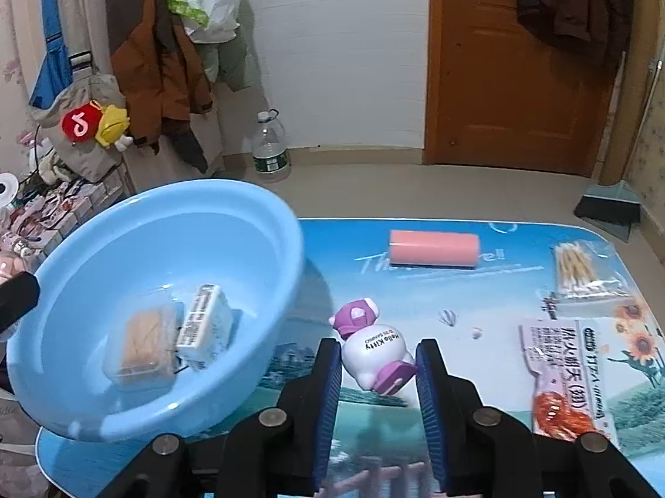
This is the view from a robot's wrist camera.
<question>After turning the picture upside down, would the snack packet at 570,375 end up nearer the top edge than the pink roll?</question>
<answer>yes</answer>
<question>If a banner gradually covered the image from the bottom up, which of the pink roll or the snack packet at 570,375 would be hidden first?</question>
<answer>the snack packet</answer>
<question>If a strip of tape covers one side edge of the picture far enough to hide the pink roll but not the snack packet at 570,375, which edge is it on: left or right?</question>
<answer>left</answer>
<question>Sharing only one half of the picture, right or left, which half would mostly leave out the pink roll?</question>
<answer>left</answer>
